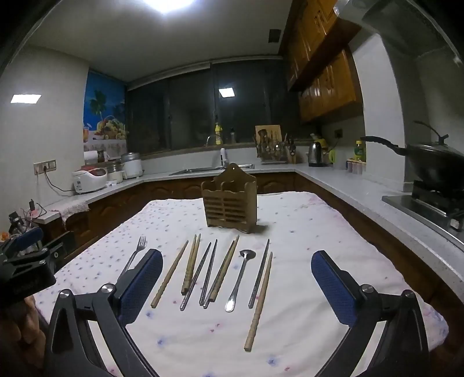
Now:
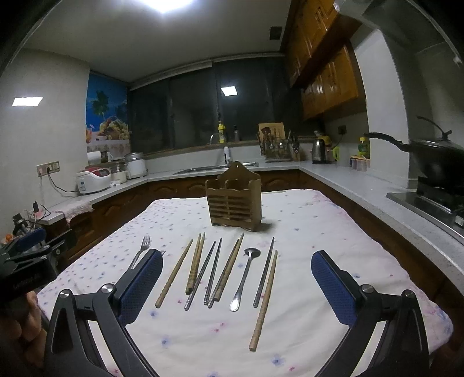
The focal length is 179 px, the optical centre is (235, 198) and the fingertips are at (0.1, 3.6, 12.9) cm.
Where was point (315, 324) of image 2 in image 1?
[311, 325]
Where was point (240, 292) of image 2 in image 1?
[235, 293]
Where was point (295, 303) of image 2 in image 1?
[290, 304]
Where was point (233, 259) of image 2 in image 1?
[228, 261]
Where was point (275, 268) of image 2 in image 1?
[270, 269]
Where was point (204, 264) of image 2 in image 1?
[200, 264]
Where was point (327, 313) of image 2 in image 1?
[323, 314]
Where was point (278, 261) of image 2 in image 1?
[273, 263]
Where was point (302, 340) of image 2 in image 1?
[297, 340]
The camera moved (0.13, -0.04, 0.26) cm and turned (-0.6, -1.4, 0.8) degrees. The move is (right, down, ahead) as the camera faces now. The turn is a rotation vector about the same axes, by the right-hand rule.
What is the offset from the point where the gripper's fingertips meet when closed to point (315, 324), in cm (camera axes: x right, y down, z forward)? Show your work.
In image 1: (311, 325)
Lens distortion: too large to triangulate
Depth ~ 16.8 cm
Right of the camera ~ 10.3 cm
Down from the camera ~ 16.1 cm
Offset = (right, down, depth) - fingertips = (10.3, 16.1, 16.8) - (0.1, 3.6, 12.9) = (10.2, 12.5, 3.9) cm
Between the fingers? no
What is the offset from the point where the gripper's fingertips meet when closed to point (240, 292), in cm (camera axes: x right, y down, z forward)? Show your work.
In image 1: (235, 293)
Lens distortion: too large to triangulate
Depth ~ 25.4 cm
Right of the camera ~ 0.9 cm
Down from the camera ~ 14.8 cm
Offset = (right, down, depth) - fingertips = (0.9, 14.8, 25.4) - (0.1, 3.6, 12.9) = (0.8, 11.2, 12.5) cm
Between the fingers? no
